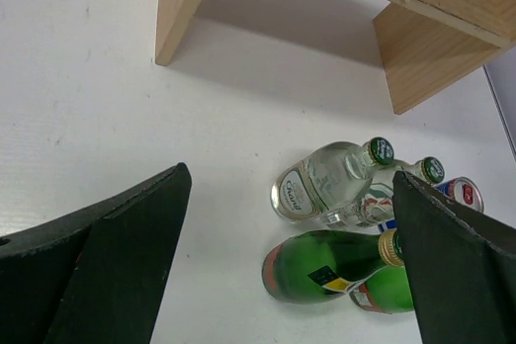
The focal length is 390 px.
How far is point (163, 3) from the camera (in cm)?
44.1
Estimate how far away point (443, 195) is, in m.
0.113
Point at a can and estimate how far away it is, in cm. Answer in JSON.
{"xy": [459, 188], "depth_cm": 44.4}
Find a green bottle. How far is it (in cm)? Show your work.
Pixel: (316, 266)
Endpoints: (325, 231), (337, 297)
Size in pixels = √((337 - 325)² + (297 - 231)²) = 67 px
True size ≈ 5.8 cm
Distance = focal length × true size / size in pixels = 390 × 5.8 / 67 = 33.8 cm
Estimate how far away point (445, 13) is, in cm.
42.1
